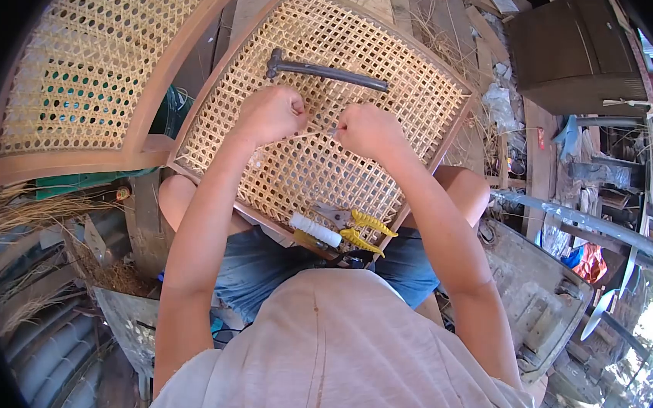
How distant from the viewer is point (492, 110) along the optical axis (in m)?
1.02

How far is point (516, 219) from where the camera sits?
1138 millimetres

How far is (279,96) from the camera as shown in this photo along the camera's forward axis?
304mm

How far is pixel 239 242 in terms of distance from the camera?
1.440 feet

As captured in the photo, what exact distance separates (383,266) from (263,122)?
36.3cm

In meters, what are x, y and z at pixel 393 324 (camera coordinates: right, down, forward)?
(0.084, 0.151, 0.261)

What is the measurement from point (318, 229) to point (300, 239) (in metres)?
0.04

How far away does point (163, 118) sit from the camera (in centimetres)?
50.2

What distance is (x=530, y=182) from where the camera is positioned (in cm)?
99.4

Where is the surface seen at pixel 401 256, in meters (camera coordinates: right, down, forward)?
(0.157, 0.110, 0.471)

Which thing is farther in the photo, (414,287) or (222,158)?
(414,287)

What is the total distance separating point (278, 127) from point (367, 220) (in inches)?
9.11

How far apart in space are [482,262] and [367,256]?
0.825ft

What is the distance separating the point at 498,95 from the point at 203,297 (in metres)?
1.52

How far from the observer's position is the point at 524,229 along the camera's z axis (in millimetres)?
1031

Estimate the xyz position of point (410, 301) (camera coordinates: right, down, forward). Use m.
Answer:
(0.185, 0.215, 0.466)

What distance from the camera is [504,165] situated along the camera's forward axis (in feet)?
3.34

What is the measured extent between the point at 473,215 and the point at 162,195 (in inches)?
24.54

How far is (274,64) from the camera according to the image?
1.174ft
